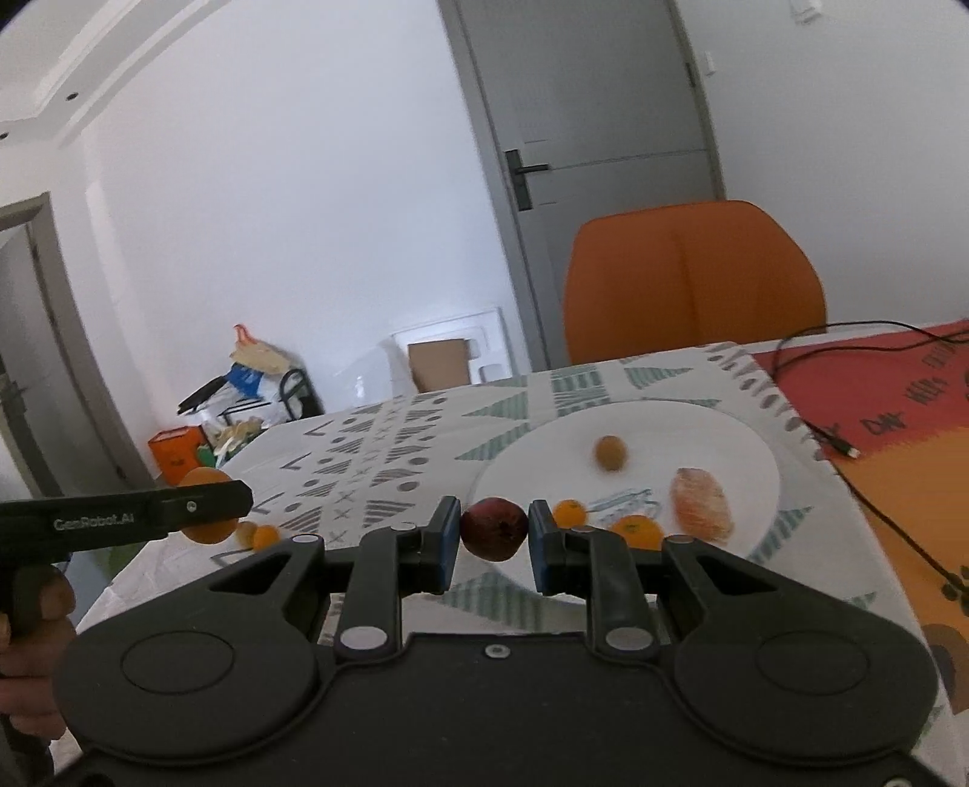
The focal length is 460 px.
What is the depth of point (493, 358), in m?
1.826
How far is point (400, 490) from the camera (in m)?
0.391
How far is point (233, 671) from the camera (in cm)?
4.4
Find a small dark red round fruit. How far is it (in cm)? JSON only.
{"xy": [494, 528], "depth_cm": 12.4}
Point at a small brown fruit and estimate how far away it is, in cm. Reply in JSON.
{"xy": [609, 453], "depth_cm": 34.3}
